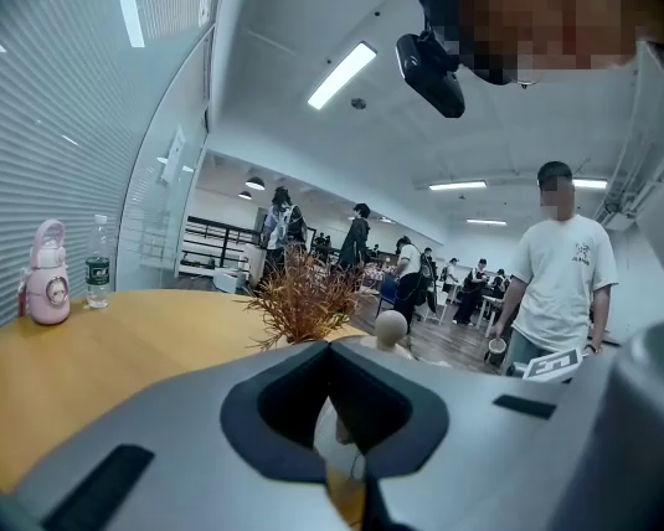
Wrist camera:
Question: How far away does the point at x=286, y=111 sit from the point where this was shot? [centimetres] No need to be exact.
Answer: 285 centimetres

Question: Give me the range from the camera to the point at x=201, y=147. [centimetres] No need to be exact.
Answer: 213 centimetres

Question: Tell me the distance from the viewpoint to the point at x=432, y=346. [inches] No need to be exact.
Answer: 95 inches

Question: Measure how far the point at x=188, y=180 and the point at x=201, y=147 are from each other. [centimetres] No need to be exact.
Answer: 63 centimetres

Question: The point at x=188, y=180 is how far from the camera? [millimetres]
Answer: 2002 millimetres

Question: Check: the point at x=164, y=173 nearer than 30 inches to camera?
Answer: no

